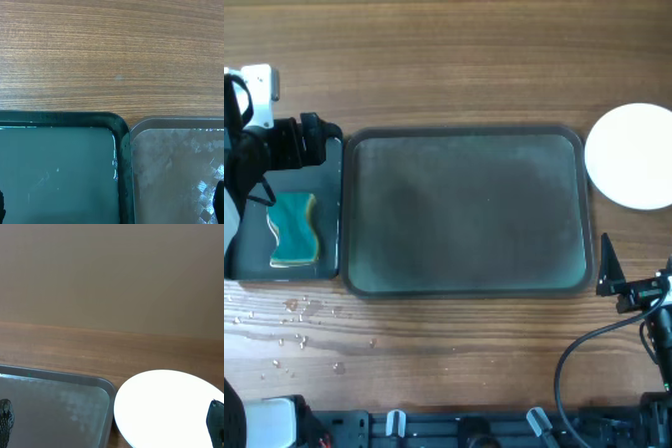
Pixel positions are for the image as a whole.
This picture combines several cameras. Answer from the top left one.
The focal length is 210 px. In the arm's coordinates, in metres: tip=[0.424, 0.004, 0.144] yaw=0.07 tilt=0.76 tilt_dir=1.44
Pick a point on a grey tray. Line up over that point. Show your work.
Grey tray: pixel (194, 163)
Where the gripper would land: (83, 185)
Gap right in the image ~ 0.141 m
Gap up in the image ~ 0.027 m
Image right, in the arm's axes = (cos(yaw), sin(yaw)) = (cos(0.07), sin(0.07)) = (0.998, 0.070)
Image up, in the arm's axes = (-sin(yaw), cos(yaw)) = (-0.070, 0.998)
Move = gap right * image right + gap up * image up = 0.141 * (0.998, 0.070) + 0.027 * (-0.070, 0.998) = (0.139, 0.037) m
New position = tip + move = (0.424, 0.004) + (0.139, 0.037) = (0.563, 0.041) m
Length of the move = sqrt(0.139**2 + 0.037**2) = 0.144 m
Lined up to begin with (within 0.02 m)? 0.144 >= 0.02, so no
